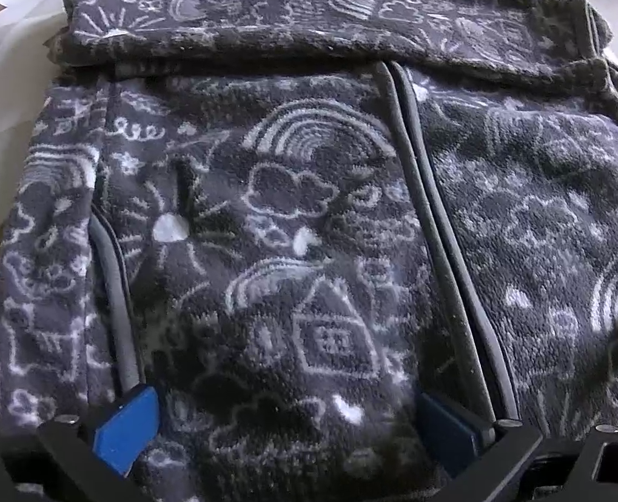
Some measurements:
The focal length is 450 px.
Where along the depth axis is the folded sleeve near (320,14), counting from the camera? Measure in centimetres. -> 24.7 cm
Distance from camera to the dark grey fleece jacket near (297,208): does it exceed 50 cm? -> nope
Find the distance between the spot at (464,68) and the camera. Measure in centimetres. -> 23.0 cm
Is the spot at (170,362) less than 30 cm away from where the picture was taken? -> yep
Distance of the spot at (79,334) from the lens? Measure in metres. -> 0.149 m
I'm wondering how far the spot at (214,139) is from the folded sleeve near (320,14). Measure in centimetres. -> 11.5 cm
